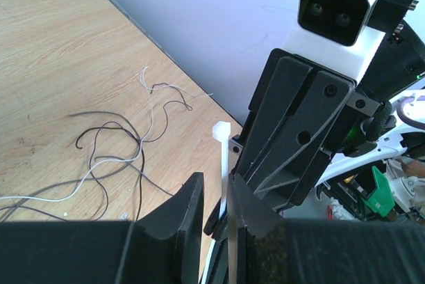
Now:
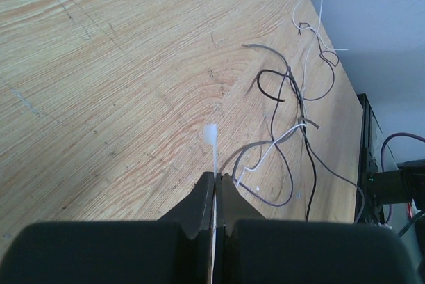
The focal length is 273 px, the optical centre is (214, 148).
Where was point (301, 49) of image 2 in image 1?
[151, 104]
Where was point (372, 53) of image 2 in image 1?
[246, 90]
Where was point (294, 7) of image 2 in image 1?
[149, 74]
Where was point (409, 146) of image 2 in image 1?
hidden
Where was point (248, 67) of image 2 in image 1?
[70, 129]
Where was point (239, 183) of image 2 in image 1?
[40, 212]
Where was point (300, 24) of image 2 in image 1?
[154, 86]
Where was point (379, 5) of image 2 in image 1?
[233, 55]
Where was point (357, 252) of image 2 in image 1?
on the gripper
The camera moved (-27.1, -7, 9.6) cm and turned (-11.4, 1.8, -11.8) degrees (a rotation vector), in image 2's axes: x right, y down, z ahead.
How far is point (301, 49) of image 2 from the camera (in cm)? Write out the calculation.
In image 1: (151, 104)
Lens distortion: small
Without the rotation = (151, 104) rotated by (11.4, -1.8, 11.8) degrees = (155, 31)
Disparity in x = 155 - 301 = -146 px
Pixels from centre = 155 - 214 = -59 px
Depth = (focal length * move right - pixels from centre * move ahead) / disparity = (273 * (-27.1) - (-59) * 9.6) / (-146) = (-7398.3 - (-566.4)) / (-146) = -6831.9 / (-146) = 46.8 cm
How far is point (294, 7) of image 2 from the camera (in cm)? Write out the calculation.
In image 1: (149, 74)
Lens distortion: small
Without the rotation = (149, 74) rotated by (11.4, -1.8, 11.8) degrees = (158, -3)
Disparity in x = 158 - 294 = -136 px
Pixels from centre = 158 - 214 = -56 px
Depth = (focal length * move right - pixels from centre * move ahead) / disparity = (273 * (-27.1) - (-56) * 9.6) / (-136) = (-7398.3 - (-537.6)) / (-136) = -6860.7 / (-136) = 50.4 cm
